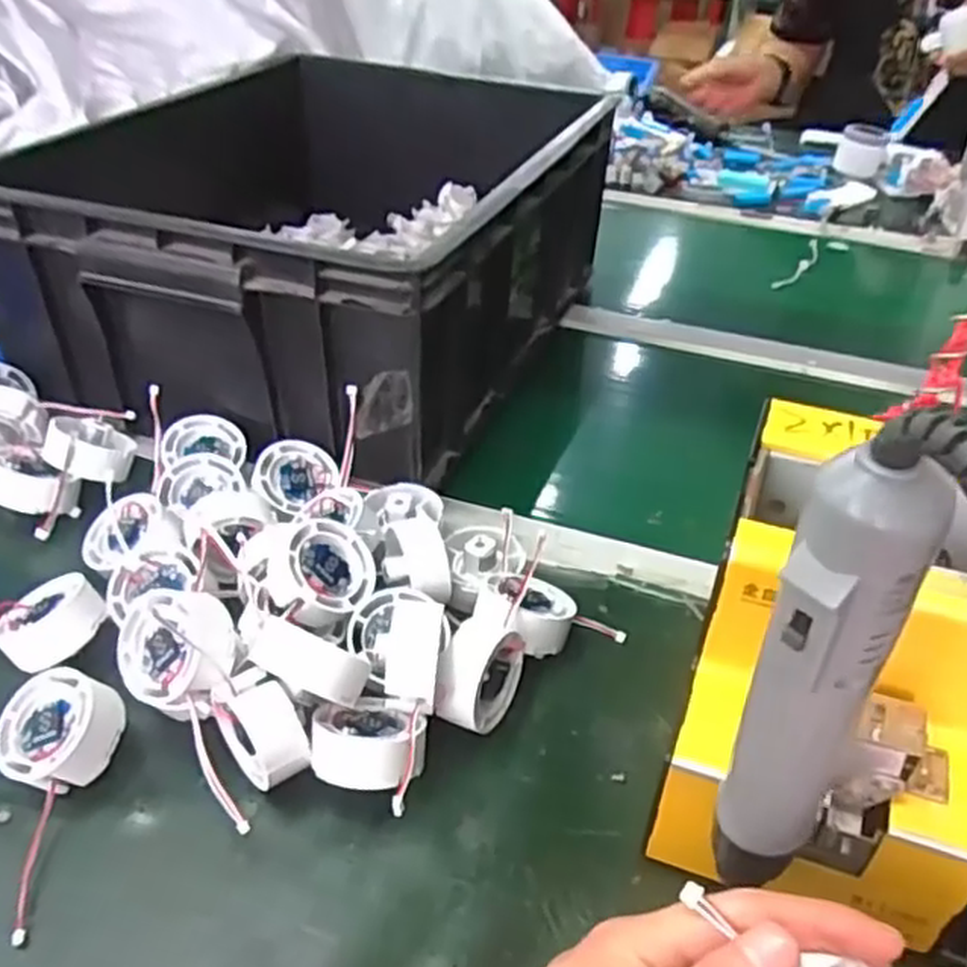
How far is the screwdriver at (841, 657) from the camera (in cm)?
25.6
